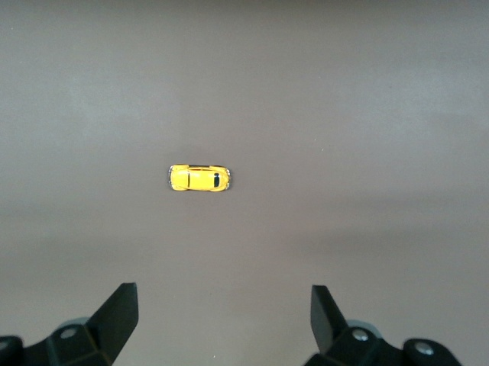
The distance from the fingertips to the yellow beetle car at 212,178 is 37 cm.
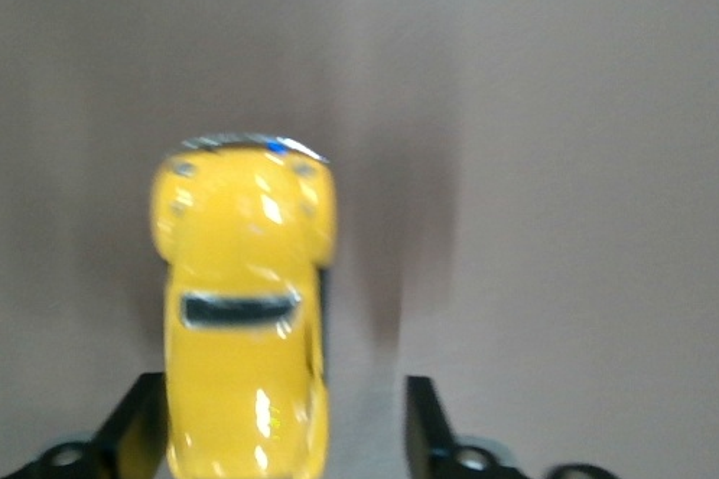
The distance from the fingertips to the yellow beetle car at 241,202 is 7 cm.
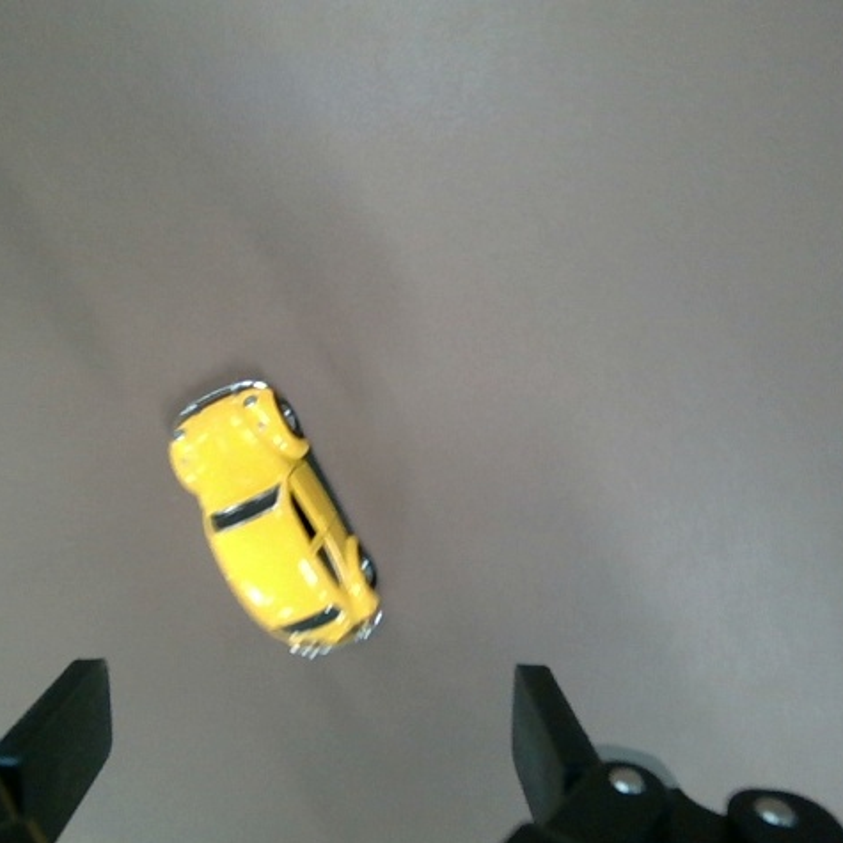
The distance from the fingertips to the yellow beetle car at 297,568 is 8 cm.
